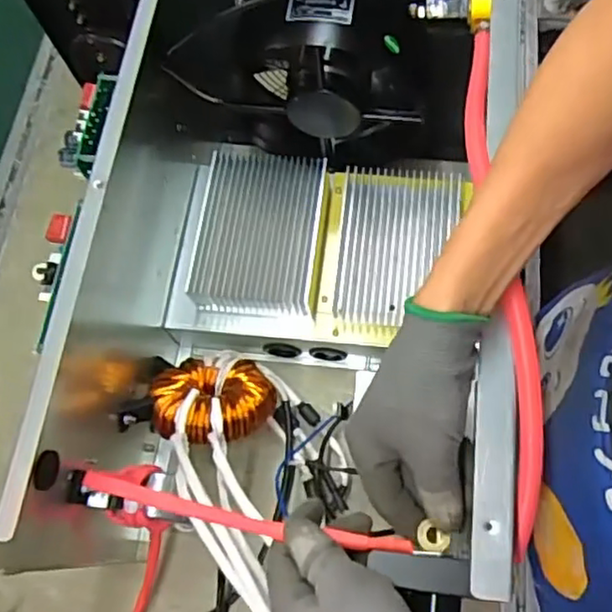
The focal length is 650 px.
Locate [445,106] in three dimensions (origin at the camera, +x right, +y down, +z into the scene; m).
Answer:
(0.154, -0.220, 0.698)

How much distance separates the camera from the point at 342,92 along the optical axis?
65.4 cm

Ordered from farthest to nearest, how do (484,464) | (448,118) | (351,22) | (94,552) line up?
(448,118), (94,552), (351,22), (484,464)

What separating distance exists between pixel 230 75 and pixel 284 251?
0.213 metres

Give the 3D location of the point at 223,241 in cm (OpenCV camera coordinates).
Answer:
(-8.2, -6.6, 65.9)

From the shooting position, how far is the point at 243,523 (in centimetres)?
42.1

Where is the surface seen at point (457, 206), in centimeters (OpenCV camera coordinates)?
(17.3, -11.4, 72.7)

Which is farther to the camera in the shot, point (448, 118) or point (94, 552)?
point (448, 118)

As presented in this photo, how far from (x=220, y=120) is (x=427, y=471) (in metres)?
0.529

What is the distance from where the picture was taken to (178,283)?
697mm

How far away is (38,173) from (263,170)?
13.28 inches

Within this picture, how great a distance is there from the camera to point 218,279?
638 mm

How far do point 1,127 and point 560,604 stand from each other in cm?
86.9

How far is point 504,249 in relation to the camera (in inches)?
14.87

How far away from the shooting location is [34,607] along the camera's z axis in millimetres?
669

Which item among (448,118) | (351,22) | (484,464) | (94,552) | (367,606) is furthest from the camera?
(448,118)

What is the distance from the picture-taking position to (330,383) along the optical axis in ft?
2.355

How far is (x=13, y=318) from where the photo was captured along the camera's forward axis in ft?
2.545

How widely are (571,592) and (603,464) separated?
11.6 centimetres

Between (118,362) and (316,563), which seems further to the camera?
(118,362)

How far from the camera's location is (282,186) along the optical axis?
68.8cm

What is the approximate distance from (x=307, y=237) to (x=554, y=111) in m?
0.351
